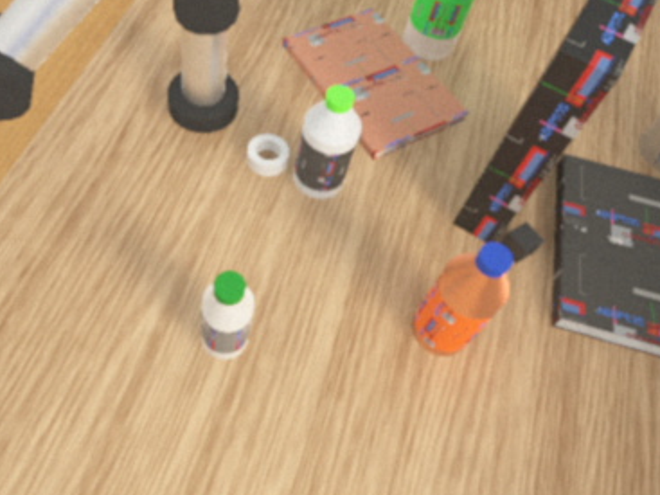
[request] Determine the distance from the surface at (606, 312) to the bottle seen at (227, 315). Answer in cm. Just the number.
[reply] 43.3
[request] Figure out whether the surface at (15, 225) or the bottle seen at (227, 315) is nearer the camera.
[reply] bottle seen at (227, 315)
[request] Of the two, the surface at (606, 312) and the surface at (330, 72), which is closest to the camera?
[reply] surface at (606, 312)
